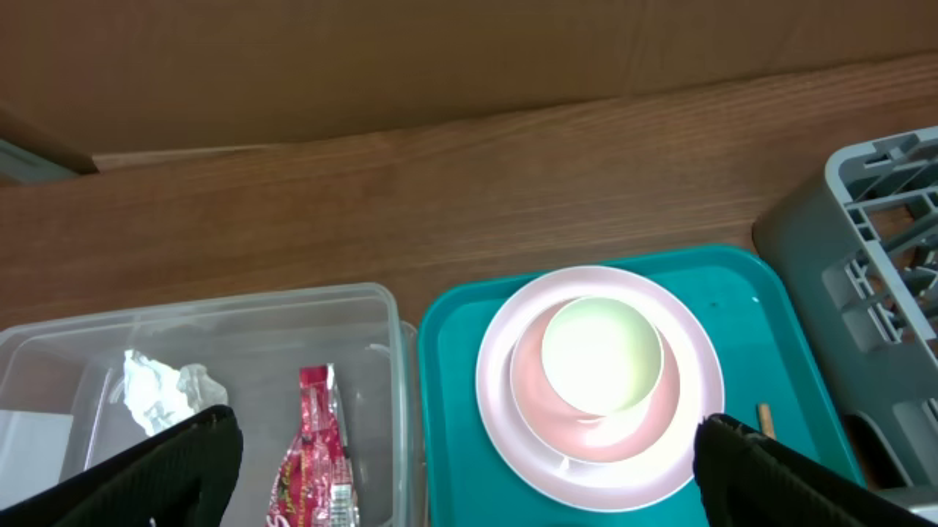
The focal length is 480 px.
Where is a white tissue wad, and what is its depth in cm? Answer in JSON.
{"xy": [167, 394], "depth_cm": 36.0}
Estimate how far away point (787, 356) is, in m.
0.37
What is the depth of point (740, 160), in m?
0.45
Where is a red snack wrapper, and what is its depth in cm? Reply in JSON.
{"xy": [314, 498], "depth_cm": 35.7}
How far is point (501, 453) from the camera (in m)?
0.35
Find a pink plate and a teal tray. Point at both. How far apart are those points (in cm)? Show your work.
Pink plate: at (604, 488), depth ≈ 34.4 cm
Teal tray: at (721, 280), depth ≈ 40.2 cm
Gap across the image ≈ 18.9 cm
Depth gap = 40.2 − 34.4 = 5.8 cm
Straight-line distance = √(gap across the image² + depth gap²) = √(18.9² + 5.8²) = 19.8 cm
